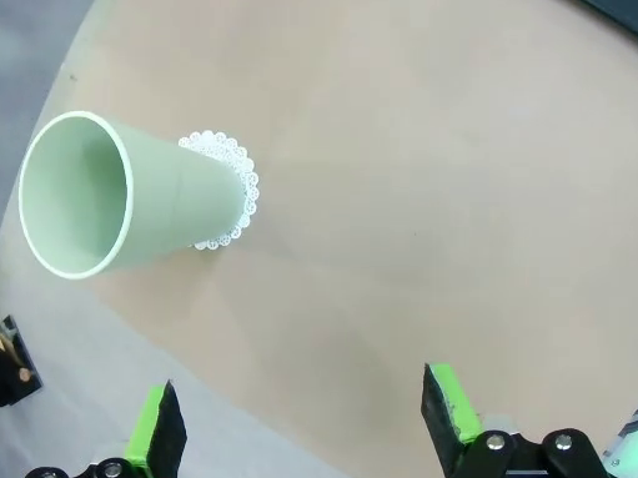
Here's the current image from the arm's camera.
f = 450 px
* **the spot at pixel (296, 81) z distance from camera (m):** 0.33
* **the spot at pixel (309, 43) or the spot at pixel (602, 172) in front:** spot at pixel (602, 172)
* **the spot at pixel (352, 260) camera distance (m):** 0.33
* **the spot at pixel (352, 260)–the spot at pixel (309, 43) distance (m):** 0.17
